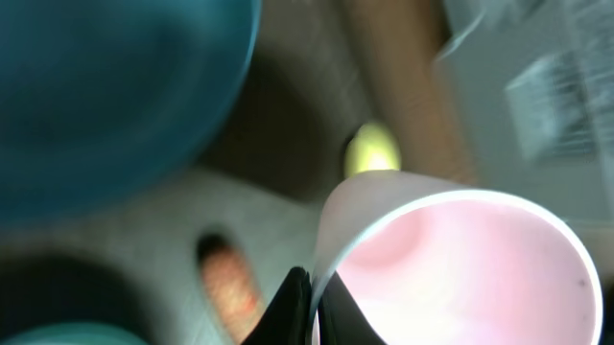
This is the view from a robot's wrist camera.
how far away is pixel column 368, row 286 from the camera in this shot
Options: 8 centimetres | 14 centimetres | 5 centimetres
14 centimetres
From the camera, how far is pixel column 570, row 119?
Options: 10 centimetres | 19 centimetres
19 centimetres
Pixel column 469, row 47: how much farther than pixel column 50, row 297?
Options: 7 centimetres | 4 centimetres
7 centimetres
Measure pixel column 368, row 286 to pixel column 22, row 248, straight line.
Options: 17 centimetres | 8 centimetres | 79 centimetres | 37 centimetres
17 centimetres
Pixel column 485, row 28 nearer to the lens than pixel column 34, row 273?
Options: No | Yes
No
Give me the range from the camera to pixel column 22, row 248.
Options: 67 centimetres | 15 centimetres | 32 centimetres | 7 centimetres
15 centimetres
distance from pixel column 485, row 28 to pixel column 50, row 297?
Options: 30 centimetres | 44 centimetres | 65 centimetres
30 centimetres
